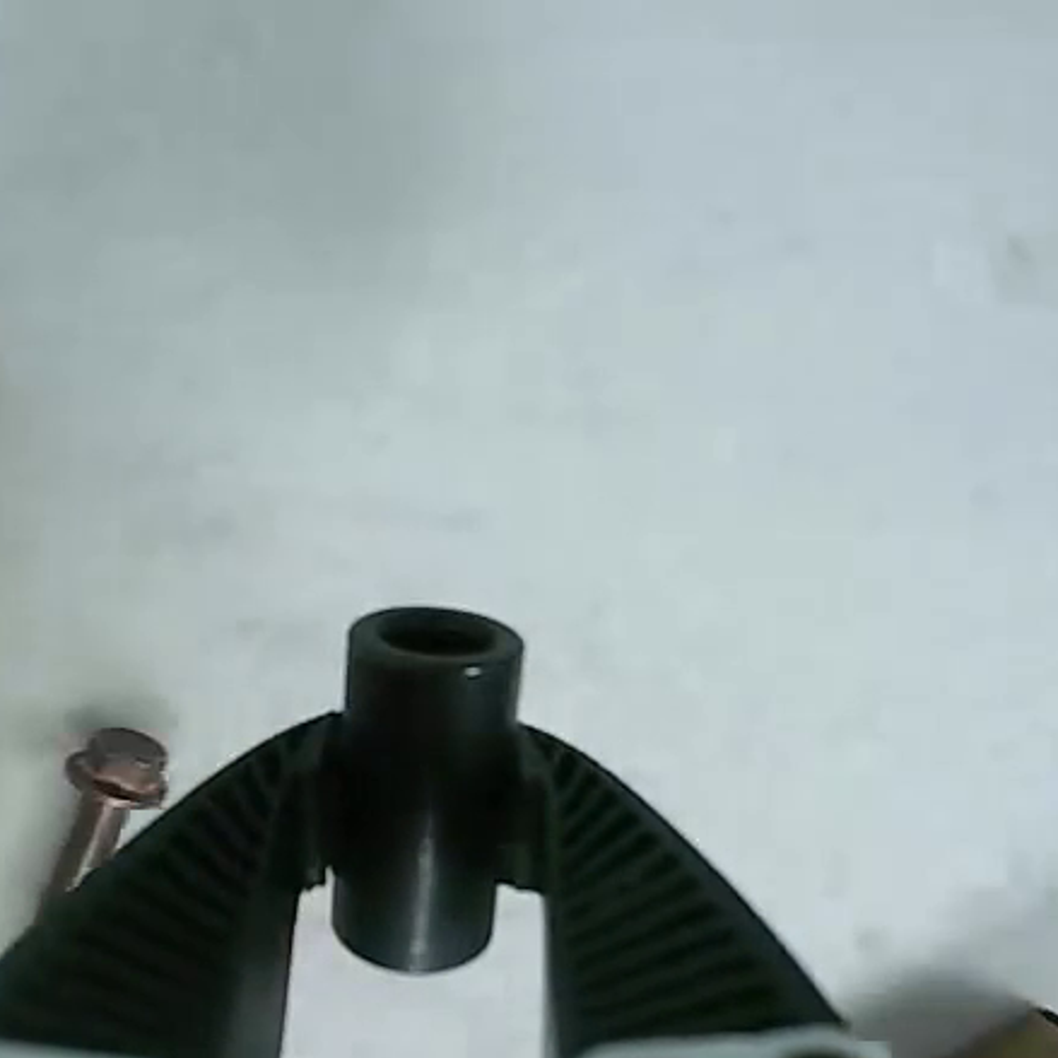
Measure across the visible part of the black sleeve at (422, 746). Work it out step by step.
Real size ≈ 4.2 cm
Endpoints: (411, 972), (430, 609)
Apparent size = sqrt((430 - 411)^2 + (972 - 609)^2) = 363 px
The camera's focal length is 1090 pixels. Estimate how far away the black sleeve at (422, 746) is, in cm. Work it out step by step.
Distance = focal length * real size / apparent size = 1090 * 4.2 / 363 = 12.6 cm
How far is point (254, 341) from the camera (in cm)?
22.3
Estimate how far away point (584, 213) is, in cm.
23.3
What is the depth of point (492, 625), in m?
0.130
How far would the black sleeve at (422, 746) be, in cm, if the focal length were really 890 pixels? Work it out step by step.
Distance = focal length * real size / apparent size = 890 * 4.2 / 363 = 10.3 cm
